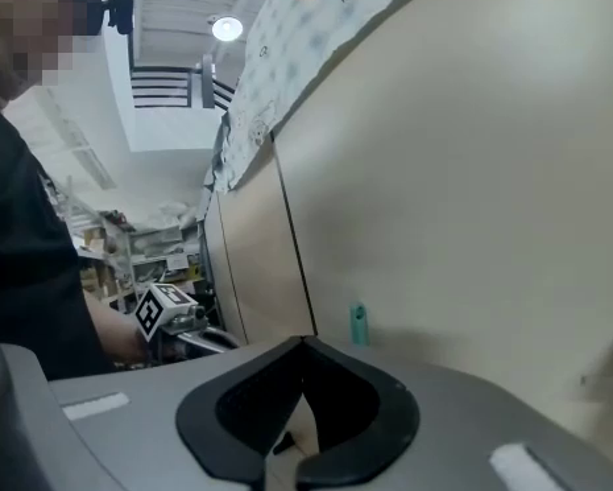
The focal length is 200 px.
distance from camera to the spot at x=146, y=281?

236.7cm

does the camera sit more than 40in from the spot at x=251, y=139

no

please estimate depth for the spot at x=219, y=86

232.4cm

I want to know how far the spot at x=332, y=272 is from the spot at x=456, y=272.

20.1cm

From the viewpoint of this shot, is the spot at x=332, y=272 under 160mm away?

no

